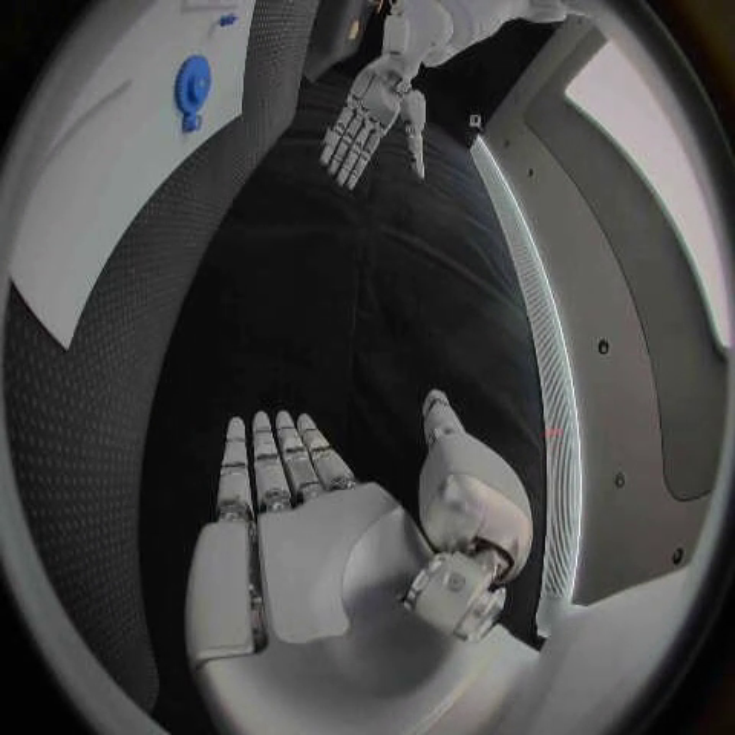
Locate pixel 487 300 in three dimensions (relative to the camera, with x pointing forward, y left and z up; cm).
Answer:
(104.0, -72.4, 30.6)

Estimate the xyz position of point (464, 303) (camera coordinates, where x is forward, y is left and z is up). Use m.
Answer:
(0.951, -0.518, 0.256)

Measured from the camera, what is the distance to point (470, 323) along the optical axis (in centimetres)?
92.4

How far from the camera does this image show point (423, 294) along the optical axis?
869 mm

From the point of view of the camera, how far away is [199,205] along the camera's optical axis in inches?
8.87

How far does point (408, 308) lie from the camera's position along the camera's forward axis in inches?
31.92

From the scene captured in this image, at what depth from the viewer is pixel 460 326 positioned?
890 mm

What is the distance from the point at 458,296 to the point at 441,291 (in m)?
0.113

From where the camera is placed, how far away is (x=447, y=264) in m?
1.000

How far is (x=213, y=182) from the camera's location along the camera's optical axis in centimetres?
23.7

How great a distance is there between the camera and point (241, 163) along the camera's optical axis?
298mm

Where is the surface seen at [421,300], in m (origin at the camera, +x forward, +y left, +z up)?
(0.855, -0.257, 0.229)

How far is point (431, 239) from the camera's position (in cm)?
101.4
